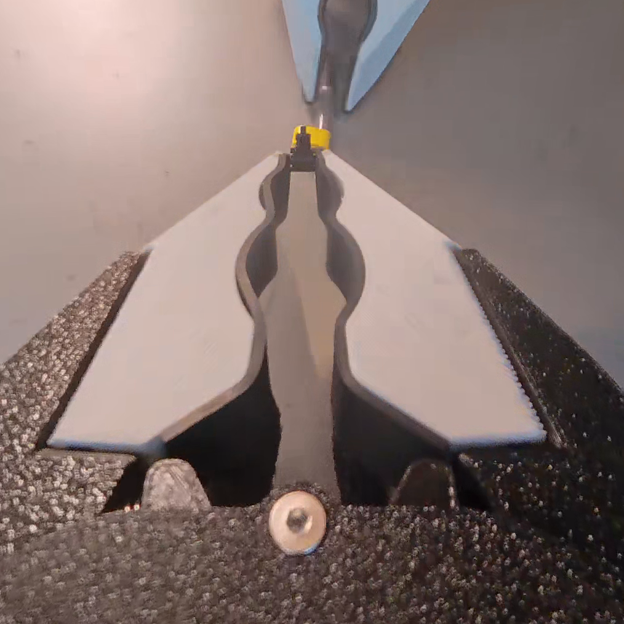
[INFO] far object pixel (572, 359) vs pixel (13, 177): Pixel (13, 177).
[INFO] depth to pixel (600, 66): 230 millimetres.
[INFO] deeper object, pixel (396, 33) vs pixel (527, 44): Pixel (527, 44).
